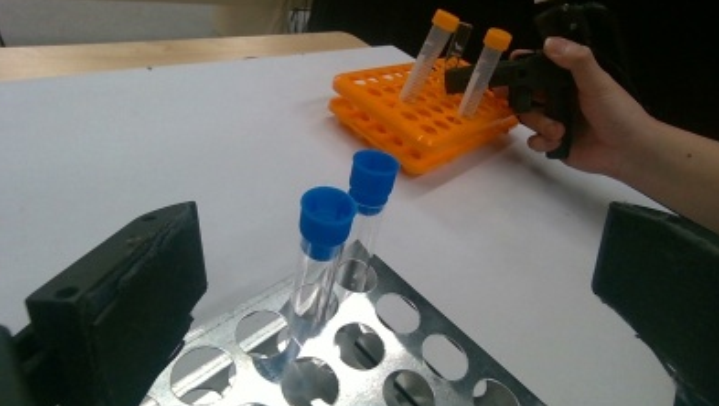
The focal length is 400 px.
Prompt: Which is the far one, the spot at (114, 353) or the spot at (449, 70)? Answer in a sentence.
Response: The spot at (449, 70) is farther.

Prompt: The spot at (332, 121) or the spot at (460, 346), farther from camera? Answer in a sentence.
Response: The spot at (332, 121) is farther.

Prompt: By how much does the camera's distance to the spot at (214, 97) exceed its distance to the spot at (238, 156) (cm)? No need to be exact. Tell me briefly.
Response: Something like 6cm.

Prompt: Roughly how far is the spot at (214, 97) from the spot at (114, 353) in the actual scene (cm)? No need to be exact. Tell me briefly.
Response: 36cm

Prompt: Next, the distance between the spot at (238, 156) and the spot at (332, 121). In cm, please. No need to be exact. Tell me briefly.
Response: Around 12cm, point to point.

